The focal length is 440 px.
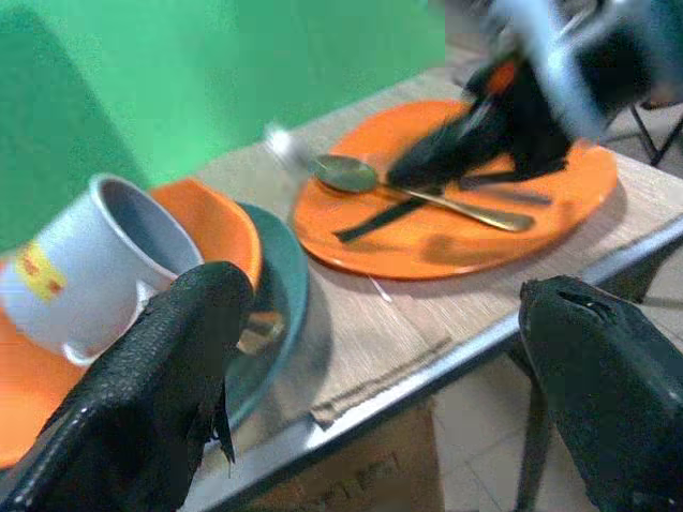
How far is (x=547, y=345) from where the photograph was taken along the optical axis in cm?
8.7

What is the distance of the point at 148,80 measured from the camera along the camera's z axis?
40.5 cm

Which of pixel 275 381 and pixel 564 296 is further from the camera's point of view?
pixel 275 381

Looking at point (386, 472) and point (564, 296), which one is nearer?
point (564, 296)

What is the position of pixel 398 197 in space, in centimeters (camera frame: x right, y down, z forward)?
(4.4, -4.5, 34.3)

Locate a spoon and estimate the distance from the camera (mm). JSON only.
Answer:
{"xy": [347, 174], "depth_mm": 361}

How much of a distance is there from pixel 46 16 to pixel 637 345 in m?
0.45

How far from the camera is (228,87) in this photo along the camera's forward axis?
1.433ft

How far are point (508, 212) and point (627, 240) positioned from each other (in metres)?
0.07

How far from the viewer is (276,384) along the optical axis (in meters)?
0.25

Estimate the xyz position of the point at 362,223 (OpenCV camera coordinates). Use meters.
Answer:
(0.016, -0.024, 0.329)

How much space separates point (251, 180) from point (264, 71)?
0.383 ft

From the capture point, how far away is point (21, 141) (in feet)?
1.28

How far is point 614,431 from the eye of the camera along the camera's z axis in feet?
0.22

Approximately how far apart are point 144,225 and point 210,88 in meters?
0.21

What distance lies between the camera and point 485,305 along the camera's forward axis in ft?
0.83

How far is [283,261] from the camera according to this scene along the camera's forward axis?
10.98 inches

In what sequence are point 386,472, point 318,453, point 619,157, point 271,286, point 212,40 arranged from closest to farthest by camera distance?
point 318,453, point 271,286, point 619,157, point 212,40, point 386,472
